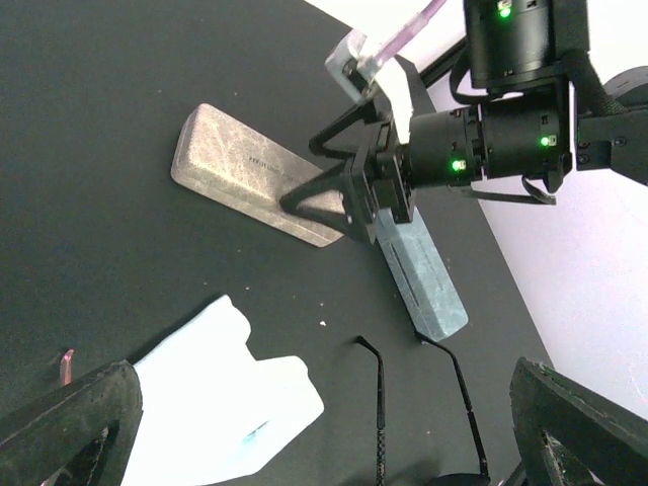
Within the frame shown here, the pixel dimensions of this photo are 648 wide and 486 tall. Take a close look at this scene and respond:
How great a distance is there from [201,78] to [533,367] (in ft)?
1.252

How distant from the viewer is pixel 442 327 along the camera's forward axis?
0.428 meters

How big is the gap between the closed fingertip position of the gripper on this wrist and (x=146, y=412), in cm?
17.9

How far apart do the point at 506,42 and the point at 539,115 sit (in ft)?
0.171

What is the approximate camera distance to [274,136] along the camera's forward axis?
0.418 metres

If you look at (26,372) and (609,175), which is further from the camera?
(609,175)

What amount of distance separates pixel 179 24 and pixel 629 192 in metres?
0.720

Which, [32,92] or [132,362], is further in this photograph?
[32,92]

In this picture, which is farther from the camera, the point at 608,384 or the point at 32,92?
the point at 608,384

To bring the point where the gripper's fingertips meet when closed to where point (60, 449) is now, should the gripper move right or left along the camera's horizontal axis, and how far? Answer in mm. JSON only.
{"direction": "left", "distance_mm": 46}

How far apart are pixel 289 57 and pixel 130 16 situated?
20.4cm

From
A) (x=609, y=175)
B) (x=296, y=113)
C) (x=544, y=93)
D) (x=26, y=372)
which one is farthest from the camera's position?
(x=609, y=175)

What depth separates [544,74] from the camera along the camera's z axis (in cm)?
24.4

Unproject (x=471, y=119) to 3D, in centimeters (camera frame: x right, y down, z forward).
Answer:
(10.2, -8.8, 27.8)

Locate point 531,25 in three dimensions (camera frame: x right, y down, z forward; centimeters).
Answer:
(12.3, -13.1, 23.5)

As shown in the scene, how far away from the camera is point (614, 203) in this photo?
67.6 centimetres

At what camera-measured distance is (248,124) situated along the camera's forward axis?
0.396 metres

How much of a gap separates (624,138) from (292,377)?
26.8 centimetres

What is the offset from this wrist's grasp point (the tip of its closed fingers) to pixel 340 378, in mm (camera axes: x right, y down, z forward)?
(13, 81, 248)

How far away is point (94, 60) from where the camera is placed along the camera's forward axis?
0.304m

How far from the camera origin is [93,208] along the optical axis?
25.8 cm

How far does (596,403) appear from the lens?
0.228 feet

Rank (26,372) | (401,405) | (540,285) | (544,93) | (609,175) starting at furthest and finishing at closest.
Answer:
(540,285), (609,175), (401,405), (544,93), (26,372)

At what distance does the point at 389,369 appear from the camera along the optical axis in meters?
0.391

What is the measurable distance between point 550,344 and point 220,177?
2.334 feet

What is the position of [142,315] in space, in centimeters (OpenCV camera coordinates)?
(-11.6, 4.4, 25.2)

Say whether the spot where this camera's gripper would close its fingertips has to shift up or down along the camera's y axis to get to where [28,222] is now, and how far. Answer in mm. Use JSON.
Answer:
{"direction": "up", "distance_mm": 47}
